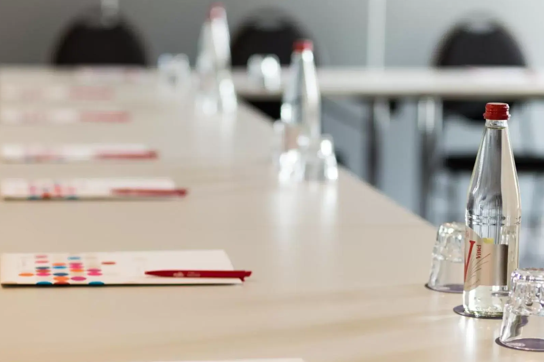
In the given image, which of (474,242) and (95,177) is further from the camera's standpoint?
(95,177)

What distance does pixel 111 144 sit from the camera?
13.1 ft

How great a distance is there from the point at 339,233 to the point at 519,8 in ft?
22.7

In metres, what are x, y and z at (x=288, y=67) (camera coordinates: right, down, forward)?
(0.09, -0.61, 8.38)

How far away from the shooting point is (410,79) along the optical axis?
7.31 m

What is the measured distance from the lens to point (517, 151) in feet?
27.7

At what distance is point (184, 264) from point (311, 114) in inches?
57.9

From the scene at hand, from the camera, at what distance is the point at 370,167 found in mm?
7517

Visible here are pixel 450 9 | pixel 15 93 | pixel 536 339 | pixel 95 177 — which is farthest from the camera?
pixel 450 9

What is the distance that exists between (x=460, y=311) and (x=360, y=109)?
7468mm

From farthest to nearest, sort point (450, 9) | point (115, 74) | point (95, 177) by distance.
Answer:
point (450, 9)
point (115, 74)
point (95, 177)

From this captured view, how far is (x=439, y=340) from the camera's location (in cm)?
168

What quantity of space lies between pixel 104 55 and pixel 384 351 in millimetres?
6979

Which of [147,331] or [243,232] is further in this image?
[243,232]

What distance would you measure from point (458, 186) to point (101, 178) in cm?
618

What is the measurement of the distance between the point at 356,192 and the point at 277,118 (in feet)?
16.8

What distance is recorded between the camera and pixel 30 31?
8875mm

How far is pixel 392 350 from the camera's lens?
63.8 inches

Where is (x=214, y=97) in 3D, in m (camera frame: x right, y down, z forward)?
(-0.19, -0.28, 5.31)

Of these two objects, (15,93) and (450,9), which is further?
(450,9)

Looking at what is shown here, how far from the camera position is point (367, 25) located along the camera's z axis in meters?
9.15

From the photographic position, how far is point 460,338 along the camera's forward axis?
1688mm

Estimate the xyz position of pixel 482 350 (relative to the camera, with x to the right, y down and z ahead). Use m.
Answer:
(0.22, 0.18, 1.63)
